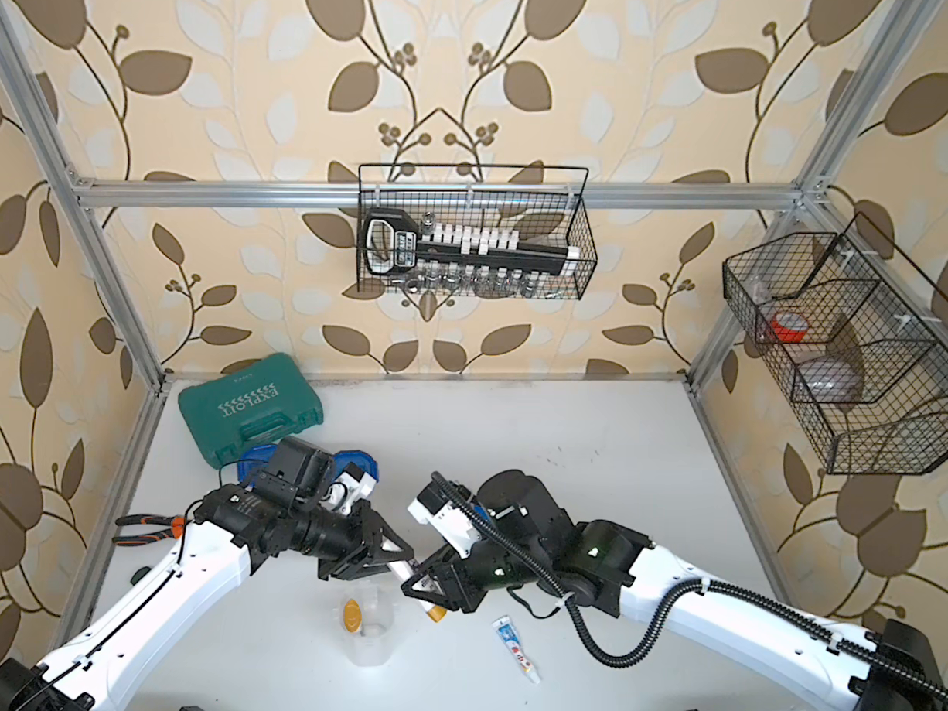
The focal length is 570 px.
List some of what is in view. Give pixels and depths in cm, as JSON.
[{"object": "red tape roll", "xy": [789, 326], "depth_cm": 82.6}, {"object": "aluminium frame", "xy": [87, 203], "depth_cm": 95.5}, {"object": "green plastic tool case", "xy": [222, 418], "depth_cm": 110.9}, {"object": "black socket wrench set", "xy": [423, 248], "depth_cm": 86.4}]
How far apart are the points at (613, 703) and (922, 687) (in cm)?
48.0
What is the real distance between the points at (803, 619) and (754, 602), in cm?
3.5
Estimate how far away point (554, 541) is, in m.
0.583
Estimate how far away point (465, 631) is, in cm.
89.2
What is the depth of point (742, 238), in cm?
101.5
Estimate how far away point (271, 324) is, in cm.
117.6
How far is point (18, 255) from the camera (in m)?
0.822
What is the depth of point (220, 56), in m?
0.806
